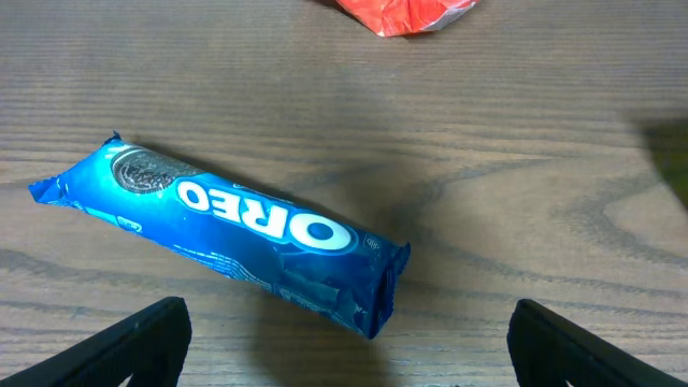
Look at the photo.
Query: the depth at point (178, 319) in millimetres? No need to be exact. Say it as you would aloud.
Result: ninety-two millimetres
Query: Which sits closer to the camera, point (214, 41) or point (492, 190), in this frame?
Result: point (492, 190)
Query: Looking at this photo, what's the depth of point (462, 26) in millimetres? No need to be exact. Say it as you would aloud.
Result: two hundred fifty-two millimetres
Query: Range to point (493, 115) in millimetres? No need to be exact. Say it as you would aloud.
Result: two hundred twenty-seven millimetres
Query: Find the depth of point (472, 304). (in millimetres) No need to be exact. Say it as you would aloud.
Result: one hundred eighty-seven millimetres
